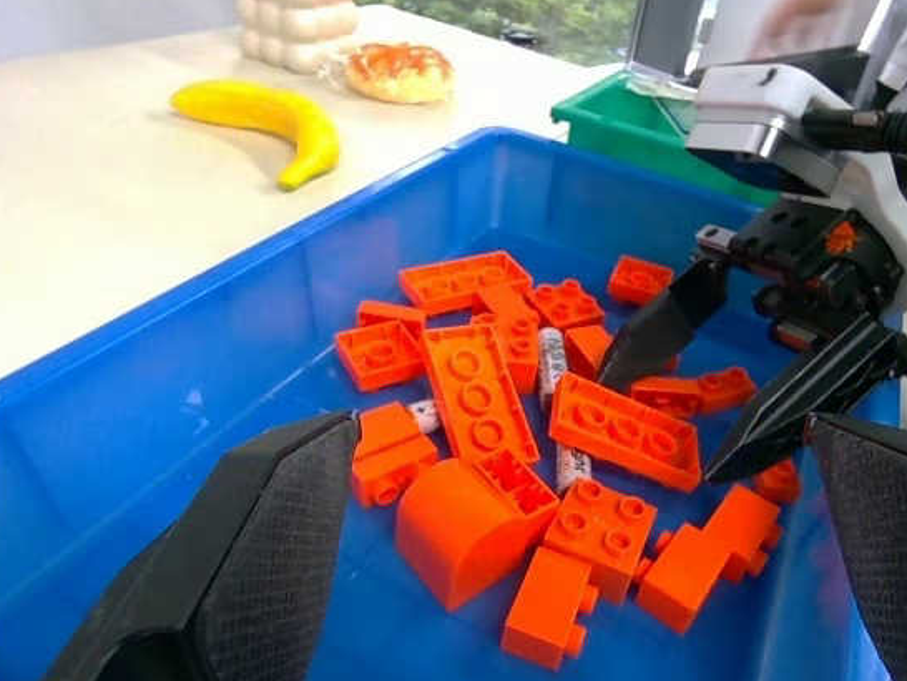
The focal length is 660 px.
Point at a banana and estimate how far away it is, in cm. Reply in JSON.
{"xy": [238, 105], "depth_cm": 46.5}
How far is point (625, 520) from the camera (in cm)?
21.3
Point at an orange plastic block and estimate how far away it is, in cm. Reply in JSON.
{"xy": [542, 630], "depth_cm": 18.7}
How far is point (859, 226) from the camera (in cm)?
22.2
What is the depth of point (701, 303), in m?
0.284
